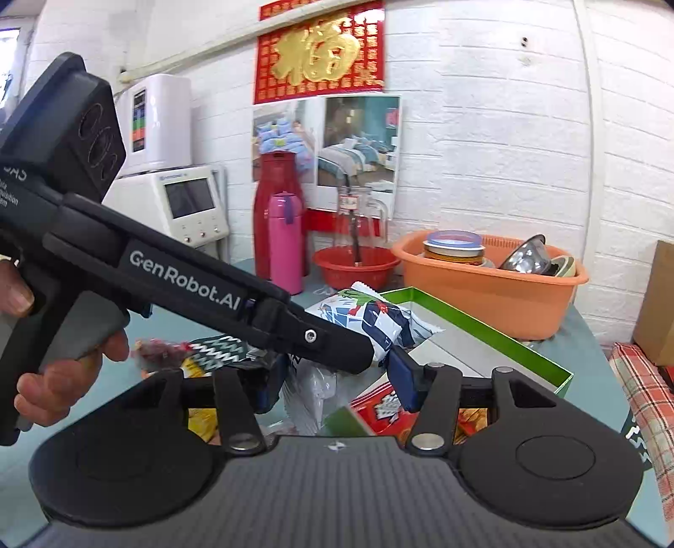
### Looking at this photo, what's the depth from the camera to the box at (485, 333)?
approx. 350 mm

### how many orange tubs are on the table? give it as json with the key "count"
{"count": 1}

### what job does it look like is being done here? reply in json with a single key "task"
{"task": "moving packaged snacks into or out of an open box"}

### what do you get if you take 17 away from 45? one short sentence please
45 minus 17 is 28.

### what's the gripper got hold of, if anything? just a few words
a shiny, crinkly plastic packet

